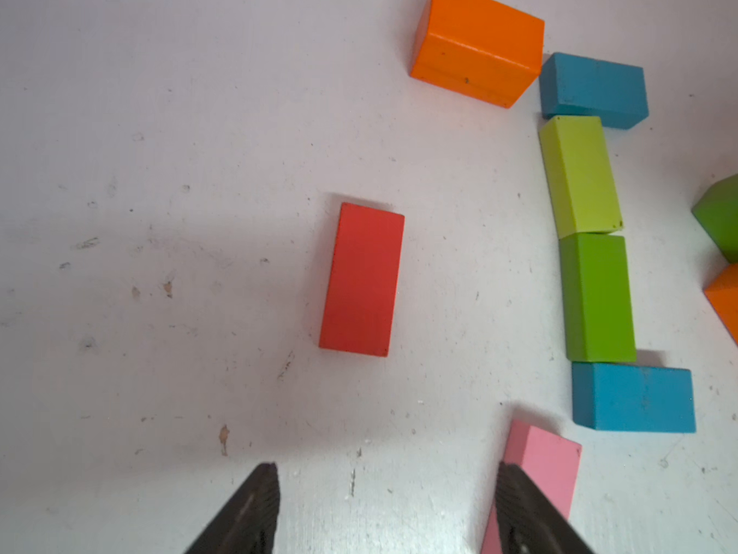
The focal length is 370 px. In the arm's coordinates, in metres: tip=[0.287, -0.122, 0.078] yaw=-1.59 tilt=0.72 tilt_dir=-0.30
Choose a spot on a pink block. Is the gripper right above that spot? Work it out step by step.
Pink block: pixel (547, 461)
Spot straight below the gripper: (346, 436)
Gap right in the image ≈ 0.088 m
Gap up in the image ≈ -0.010 m
Image right, in the arm's axes = (cos(yaw), sin(yaw)) = (cos(-1.59), sin(-1.59)) = (-0.019, -1.000)
Image up, in the arm's axes = (-sin(yaw), cos(yaw)) = (1.000, -0.019)
Move = gap right · image right + gap up · image up = 0.088 · (-0.019, -1.000) + (-0.010) · (1.000, -0.019) = (-0.012, -0.088) m
New position = tip + move = (0.287, -0.122) + (-0.012, -0.088) = (0.275, -0.210) m
Length of the move = √((-0.012)² + (-0.088)²) = 0.089 m
Lined up (within 0.02 m)? 0.089 ≥ 0.02, so no
